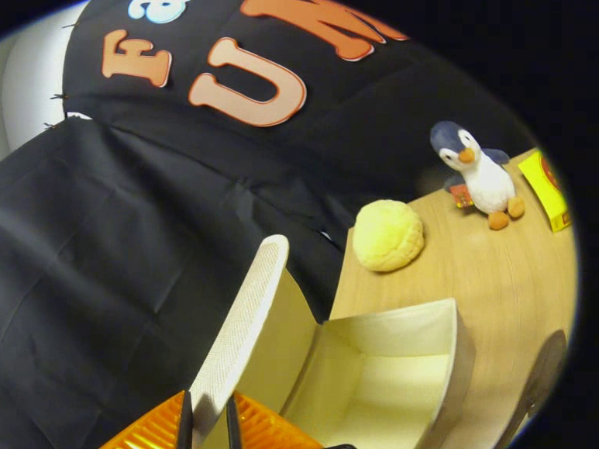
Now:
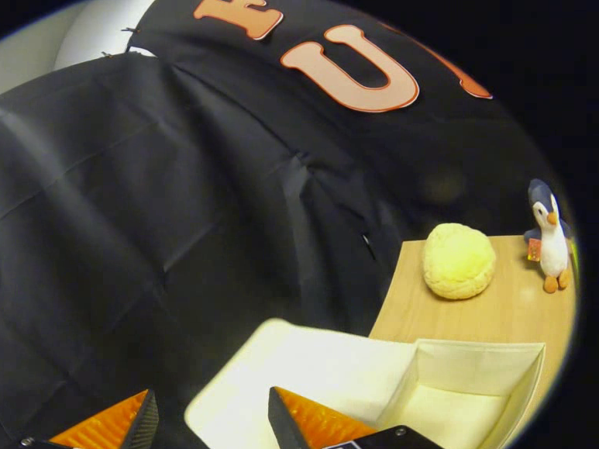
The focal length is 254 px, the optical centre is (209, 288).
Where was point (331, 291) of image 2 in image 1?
[309, 291]
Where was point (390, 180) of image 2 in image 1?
[324, 177]
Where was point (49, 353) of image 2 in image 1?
[86, 392]
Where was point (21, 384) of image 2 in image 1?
[69, 420]
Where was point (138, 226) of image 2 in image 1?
[125, 283]
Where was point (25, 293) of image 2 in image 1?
[55, 351]
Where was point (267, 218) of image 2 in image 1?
[231, 245]
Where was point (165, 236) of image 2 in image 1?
[149, 285]
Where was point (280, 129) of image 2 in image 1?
[215, 164]
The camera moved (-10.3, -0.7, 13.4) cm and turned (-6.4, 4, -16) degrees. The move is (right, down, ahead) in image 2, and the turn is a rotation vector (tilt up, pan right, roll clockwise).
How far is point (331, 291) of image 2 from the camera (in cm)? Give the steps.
In image 1: (309, 291)
Lens distortion: too large to triangulate
Depth ≈ 84.1 cm
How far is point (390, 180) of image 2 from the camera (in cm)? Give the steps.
In image 1: (324, 177)
Lens distortion: too large to triangulate
Depth ≈ 56.0 cm
